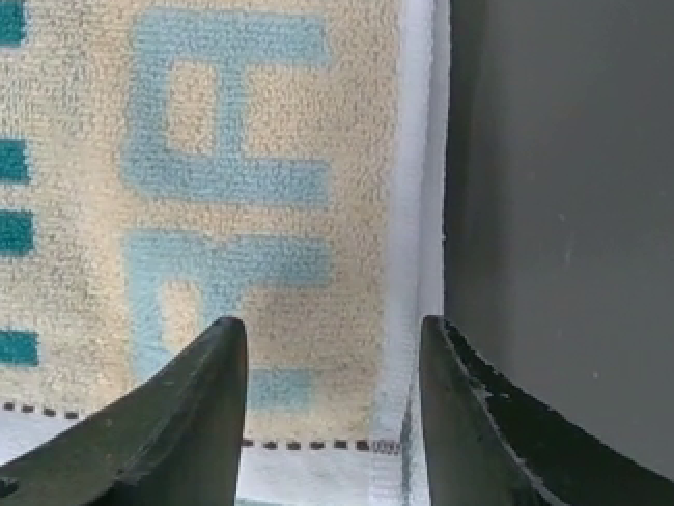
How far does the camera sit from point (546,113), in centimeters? 14.9
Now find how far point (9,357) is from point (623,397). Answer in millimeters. 126
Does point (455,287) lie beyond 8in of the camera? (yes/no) No
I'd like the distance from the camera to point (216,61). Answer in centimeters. 15.2
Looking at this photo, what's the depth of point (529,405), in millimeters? 102
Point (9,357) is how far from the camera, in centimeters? 17.4
